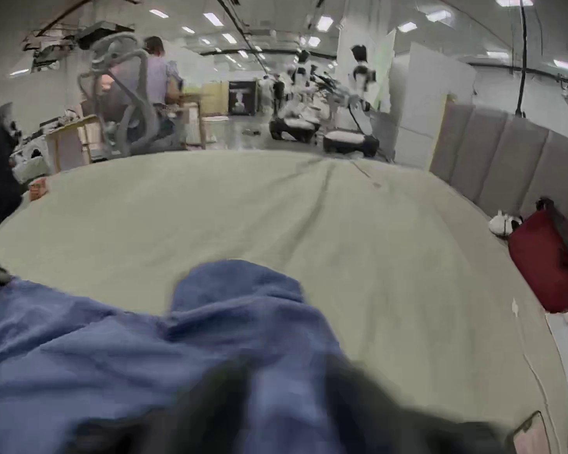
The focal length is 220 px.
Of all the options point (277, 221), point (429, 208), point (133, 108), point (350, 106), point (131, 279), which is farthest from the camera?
point (350, 106)

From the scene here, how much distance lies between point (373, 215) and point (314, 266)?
0.595 feet

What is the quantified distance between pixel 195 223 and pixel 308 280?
187 mm

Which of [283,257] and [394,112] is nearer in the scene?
[283,257]

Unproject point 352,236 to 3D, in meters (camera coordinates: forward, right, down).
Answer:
(0.304, 0.097, 0.012)

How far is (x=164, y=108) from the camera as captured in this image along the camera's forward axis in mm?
1183

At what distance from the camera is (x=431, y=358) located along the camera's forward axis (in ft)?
0.489

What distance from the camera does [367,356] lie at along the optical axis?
15.5 centimetres

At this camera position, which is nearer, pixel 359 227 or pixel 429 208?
pixel 359 227

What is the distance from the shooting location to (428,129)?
7.119 feet

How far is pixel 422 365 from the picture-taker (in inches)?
5.68

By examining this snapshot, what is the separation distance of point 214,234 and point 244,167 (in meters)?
0.290

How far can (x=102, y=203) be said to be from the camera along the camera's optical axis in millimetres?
371

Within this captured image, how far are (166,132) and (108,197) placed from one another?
1.096 m

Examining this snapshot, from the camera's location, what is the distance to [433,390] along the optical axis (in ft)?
0.399

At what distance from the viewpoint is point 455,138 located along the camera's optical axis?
1.829 feet

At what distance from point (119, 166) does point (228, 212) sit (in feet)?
1.837

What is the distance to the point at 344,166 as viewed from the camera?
23.43 inches

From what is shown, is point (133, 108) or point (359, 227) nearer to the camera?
point (359, 227)

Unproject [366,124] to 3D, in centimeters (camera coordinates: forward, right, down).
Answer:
(240.5, 98.1, -126.7)

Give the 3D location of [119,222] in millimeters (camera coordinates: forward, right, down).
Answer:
(309, -278, -16)

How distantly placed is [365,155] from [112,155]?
2.365 meters

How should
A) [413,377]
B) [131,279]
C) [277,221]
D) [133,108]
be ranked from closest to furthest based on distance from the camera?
[413,377], [131,279], [277,221], [133,108]
